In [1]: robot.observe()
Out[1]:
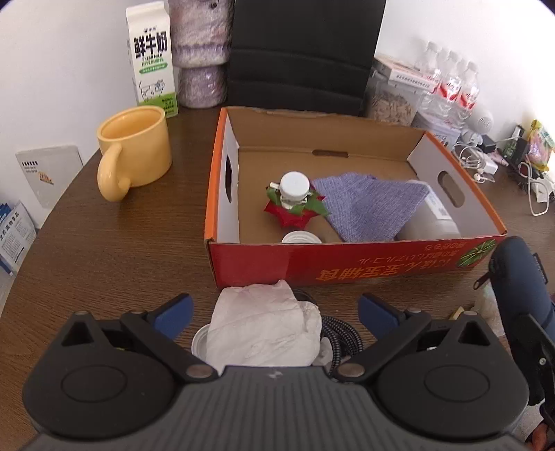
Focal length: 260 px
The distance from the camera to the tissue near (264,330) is 6.4 inches.
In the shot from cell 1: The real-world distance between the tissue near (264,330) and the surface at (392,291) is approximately 5.9 inches.
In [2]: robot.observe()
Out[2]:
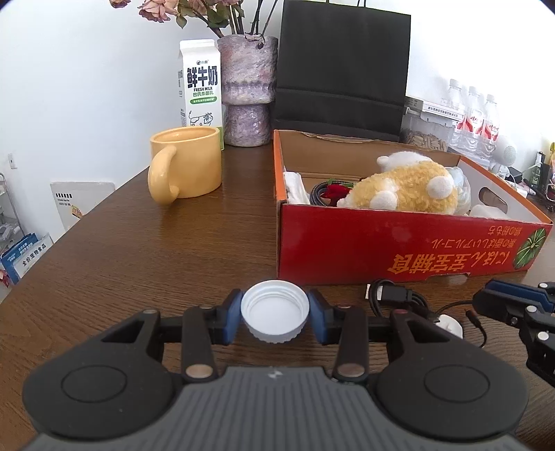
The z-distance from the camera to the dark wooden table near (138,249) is 9.0 inches.
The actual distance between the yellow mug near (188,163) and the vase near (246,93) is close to 9.8 inches.
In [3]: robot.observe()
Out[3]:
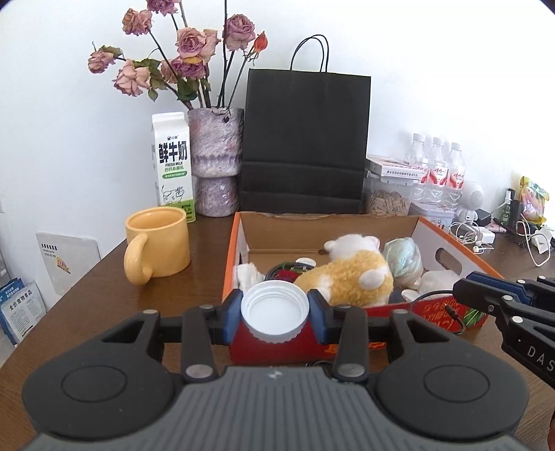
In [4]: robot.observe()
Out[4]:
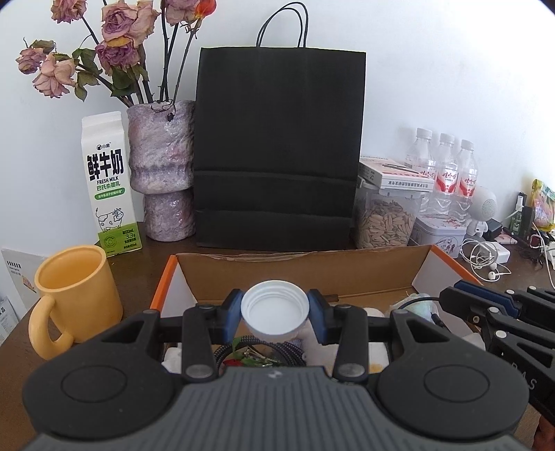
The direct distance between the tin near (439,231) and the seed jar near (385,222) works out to 4.3 inches.
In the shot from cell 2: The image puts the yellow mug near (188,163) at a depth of 11.6 inches.
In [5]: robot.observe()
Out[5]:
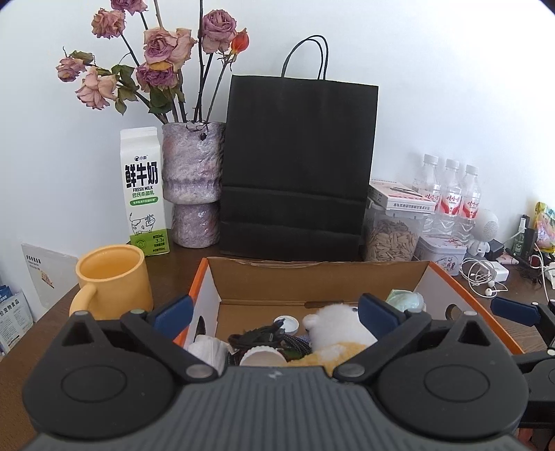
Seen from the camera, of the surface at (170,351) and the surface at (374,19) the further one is the surface at (374,19).
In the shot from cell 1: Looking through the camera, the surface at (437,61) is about 16.0 inches away.
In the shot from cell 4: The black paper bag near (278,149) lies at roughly 14.8 inches from the camera.
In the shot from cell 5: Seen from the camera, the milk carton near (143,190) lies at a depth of 16.0 inches.
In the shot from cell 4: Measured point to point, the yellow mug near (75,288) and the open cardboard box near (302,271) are 9.7 inches apart.
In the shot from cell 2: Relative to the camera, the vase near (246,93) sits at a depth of 17.8 inches.
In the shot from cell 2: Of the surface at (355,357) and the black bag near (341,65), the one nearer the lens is the surface at (355,357).
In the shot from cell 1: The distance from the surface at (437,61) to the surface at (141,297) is 27.2 inches.
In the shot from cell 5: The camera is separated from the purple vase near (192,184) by 17.3 inches.
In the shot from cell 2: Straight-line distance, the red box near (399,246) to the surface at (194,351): 6.3 inches.
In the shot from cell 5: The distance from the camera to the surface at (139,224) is 16.5 inches.
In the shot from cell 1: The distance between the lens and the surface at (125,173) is 11.0 inches.
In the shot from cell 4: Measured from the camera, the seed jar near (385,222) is 16.0 inches away.
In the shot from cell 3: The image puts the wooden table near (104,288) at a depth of 12.1 inches.
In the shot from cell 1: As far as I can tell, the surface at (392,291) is 9.6 inches from the camera.
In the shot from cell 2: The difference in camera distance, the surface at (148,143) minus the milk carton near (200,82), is 10.0 inches.
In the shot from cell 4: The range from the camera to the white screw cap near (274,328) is 5.0 inches.
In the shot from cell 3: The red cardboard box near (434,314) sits 8.5 inches from the camera.
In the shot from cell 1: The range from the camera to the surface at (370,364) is 2.4 inches.
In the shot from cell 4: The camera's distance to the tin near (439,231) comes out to 15.6 inches.
